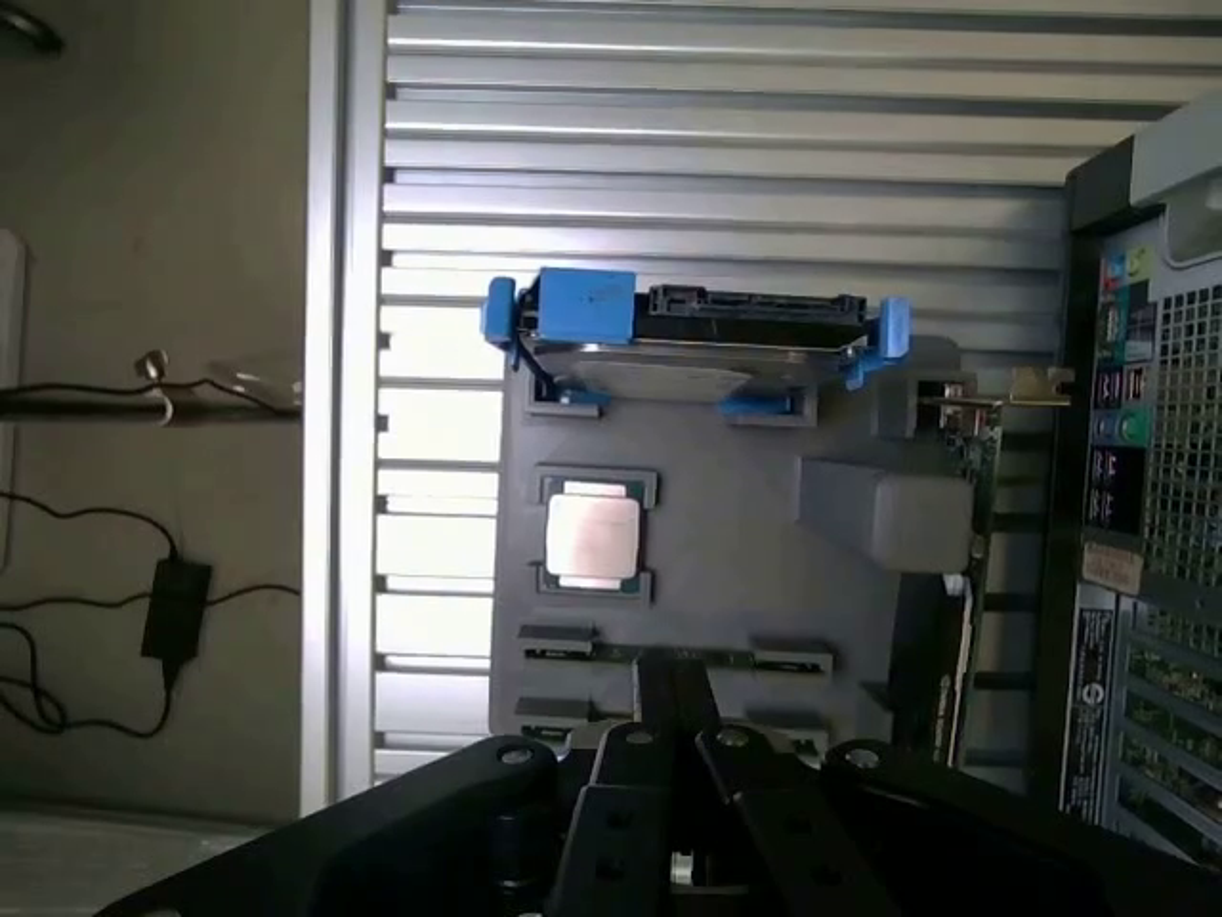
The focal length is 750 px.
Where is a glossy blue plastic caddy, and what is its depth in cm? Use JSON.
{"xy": [583, 304], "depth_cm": 20.5}
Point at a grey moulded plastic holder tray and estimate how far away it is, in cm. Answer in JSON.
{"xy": [766, 591], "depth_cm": 36.0}
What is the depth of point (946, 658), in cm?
28.8
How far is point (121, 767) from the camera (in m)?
1.21
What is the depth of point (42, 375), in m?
1.19
